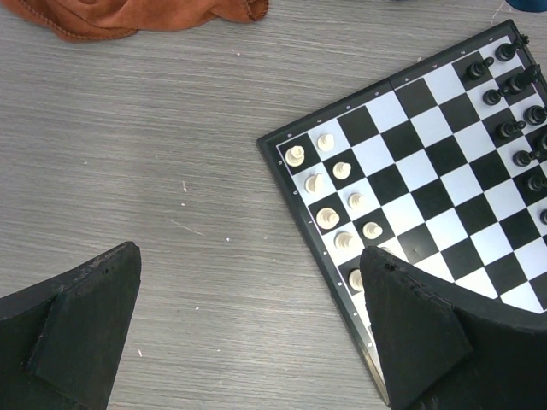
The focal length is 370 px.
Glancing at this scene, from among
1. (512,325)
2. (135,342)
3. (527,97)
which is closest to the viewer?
(512,325)

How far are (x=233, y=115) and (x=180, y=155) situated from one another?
6.6 cm

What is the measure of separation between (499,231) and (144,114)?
0.363 metres

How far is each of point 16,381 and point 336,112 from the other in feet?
1.097

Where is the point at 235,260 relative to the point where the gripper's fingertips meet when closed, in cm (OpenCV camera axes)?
(-2.8, 3.5, 21.1)

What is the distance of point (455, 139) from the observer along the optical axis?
0.365 metres

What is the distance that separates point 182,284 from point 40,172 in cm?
17.9

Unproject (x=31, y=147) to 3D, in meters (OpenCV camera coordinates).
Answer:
(-0.240, -0.057, 0.352)

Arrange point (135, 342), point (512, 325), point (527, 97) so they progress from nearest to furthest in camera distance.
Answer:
point (512, 325)
point (135, 342)
point (527, 97)

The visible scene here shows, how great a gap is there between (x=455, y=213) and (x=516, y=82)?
0.459 feet

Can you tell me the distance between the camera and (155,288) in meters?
0.353

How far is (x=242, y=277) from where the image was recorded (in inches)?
14.14

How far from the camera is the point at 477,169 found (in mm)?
364

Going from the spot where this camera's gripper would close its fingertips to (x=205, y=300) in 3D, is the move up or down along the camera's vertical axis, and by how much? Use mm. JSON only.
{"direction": "down", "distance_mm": 74}

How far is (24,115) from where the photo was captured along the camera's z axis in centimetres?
35.4

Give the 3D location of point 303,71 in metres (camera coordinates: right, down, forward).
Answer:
(0.030, -0.135, 0.376)

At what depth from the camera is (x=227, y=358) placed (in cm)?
35.3

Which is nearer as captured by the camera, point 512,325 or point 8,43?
point 512,325

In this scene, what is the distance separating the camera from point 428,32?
0.387m

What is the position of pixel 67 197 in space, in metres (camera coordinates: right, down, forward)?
(-0.203, -0.007, 0.352)

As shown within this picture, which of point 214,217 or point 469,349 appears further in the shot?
point 214,217

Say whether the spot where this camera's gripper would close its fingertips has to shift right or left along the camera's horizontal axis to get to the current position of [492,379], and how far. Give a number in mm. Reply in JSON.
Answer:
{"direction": "right", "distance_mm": 49}

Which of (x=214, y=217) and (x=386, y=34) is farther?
(x=386, y=34)

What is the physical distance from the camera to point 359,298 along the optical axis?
34.9 centimetres

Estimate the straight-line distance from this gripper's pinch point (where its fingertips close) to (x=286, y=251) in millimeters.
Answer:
218

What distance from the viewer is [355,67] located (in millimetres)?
380

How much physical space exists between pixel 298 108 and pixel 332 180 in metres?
0.083
